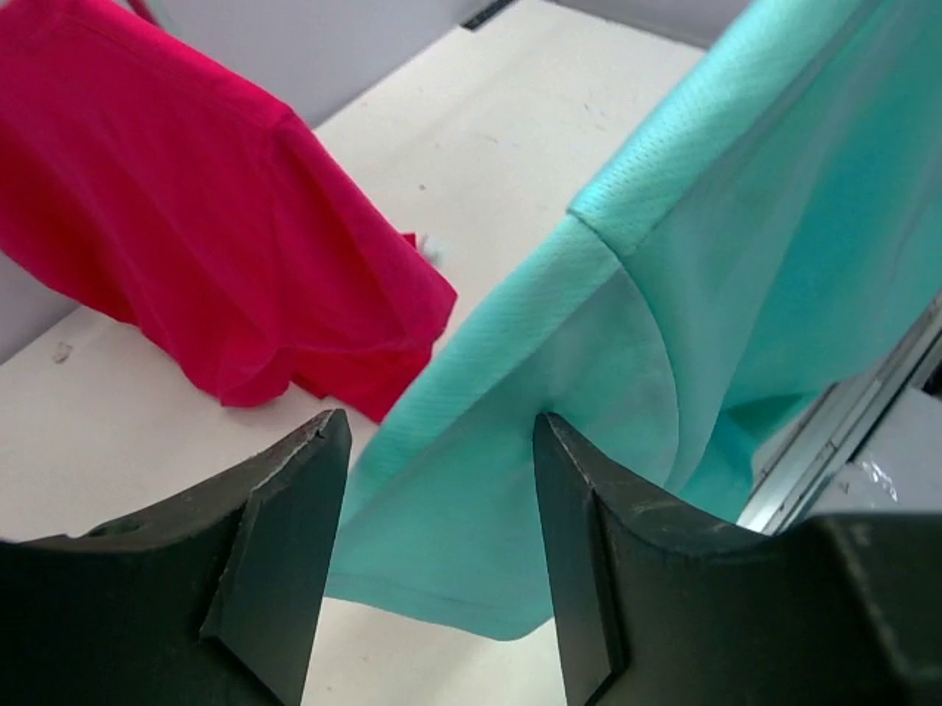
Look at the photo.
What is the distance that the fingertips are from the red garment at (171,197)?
328 mm
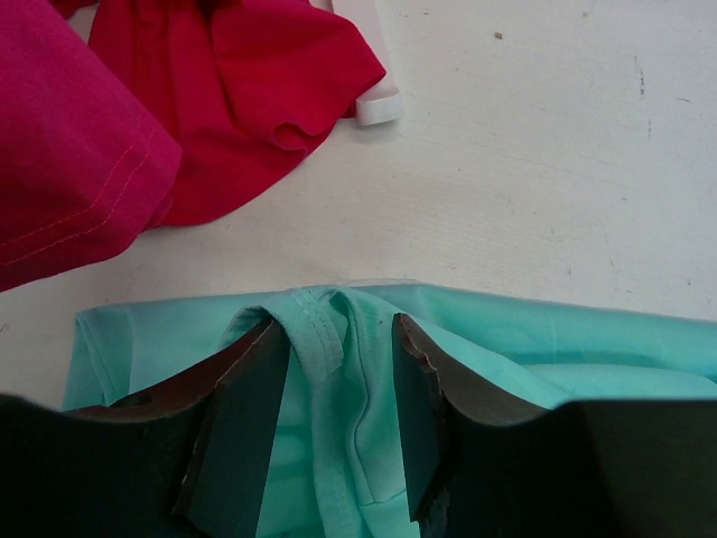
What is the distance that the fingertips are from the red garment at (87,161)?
88 mm
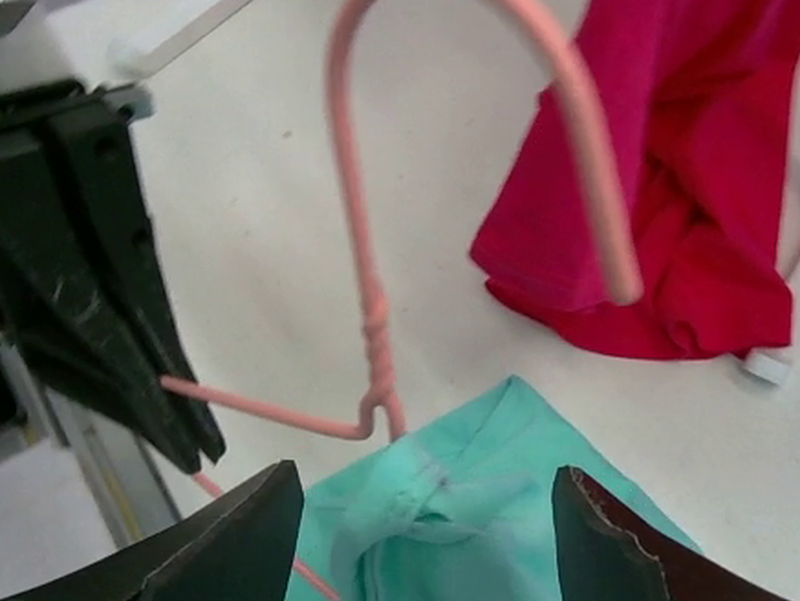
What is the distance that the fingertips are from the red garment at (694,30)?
407 mm
